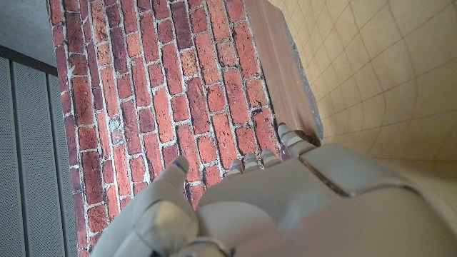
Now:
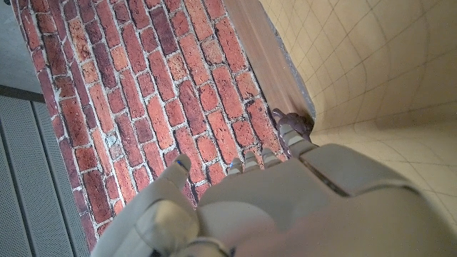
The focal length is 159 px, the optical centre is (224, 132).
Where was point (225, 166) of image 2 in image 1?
[222, 171]
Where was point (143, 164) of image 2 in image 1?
[141, 154]
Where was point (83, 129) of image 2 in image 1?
[90, 109]
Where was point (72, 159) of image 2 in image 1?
[74, 137]
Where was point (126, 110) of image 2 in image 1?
[132, 97]
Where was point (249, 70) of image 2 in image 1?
[261, 78]
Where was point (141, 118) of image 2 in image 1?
[145, 108]
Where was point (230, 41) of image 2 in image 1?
[246, 46]
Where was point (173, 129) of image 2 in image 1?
[175, 124]
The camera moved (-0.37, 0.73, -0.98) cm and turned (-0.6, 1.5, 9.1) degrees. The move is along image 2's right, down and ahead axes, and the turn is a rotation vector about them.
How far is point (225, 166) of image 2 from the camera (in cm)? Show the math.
In image 1: (222, 171)
Lens distortion: small
With the camera's turn undone = (222, 171) rotated by (0.6, -1.5, -9.1) degrees = (224, 169)
Parallax in y = 169 − 166 = 3 px, too small to triangulate
Estimated depth ≈ 54.5 cm
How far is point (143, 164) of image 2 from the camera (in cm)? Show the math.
In image 1: (141, 154)
Lens distortion: small
With the camera's turn undone = (141, 154) rotated by (0.6, -1.5, -9.1) degrees = (140, 166)
Parallax in x = 140 − 143 = -3 px, too small to triangulate
Estimated depth ≈ 58.7 cm
